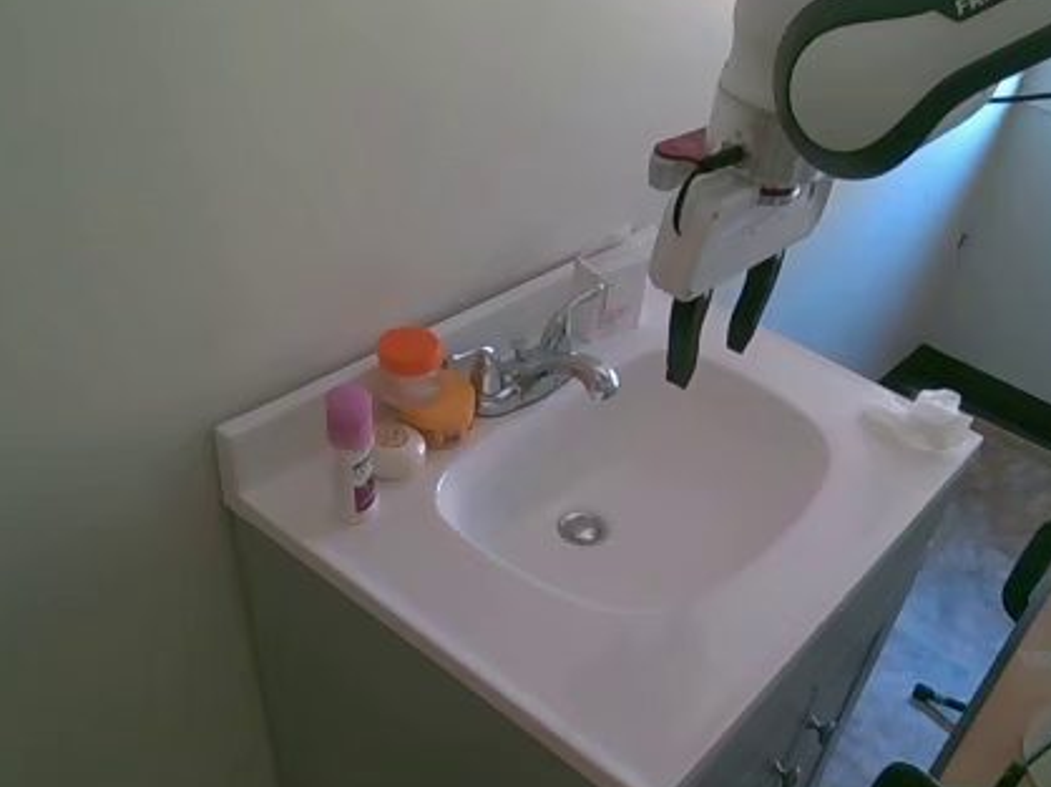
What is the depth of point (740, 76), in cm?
66.4
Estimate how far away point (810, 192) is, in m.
0.785
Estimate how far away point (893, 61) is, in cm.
52.7
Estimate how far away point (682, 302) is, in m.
0.750
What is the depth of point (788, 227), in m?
0.778
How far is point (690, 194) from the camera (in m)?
0.661
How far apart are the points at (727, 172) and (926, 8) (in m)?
0.193
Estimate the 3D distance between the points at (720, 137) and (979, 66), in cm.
21.3
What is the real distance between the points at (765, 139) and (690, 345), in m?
0.162
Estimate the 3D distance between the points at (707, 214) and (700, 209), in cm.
0.6
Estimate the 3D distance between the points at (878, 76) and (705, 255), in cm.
18.4
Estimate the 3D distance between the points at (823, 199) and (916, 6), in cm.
28.4
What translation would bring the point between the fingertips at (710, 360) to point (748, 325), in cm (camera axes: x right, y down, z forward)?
3.3, -3.1, 0.8
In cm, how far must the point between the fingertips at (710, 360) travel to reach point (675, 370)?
5.0
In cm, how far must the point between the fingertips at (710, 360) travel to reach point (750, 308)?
5.5
